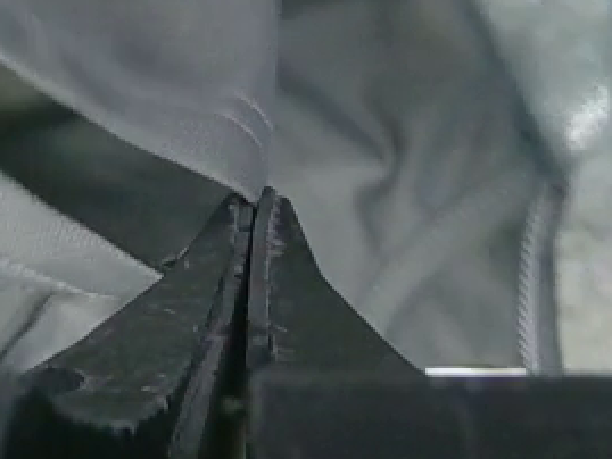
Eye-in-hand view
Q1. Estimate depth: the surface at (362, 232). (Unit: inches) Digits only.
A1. 10.2

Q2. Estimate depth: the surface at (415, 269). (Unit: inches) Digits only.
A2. 10.4

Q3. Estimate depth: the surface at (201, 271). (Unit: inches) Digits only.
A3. 4.3

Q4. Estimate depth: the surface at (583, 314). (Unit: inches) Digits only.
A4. 10.9

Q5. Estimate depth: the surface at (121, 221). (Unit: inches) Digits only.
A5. 8.6

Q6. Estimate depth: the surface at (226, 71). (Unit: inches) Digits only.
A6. 7.5

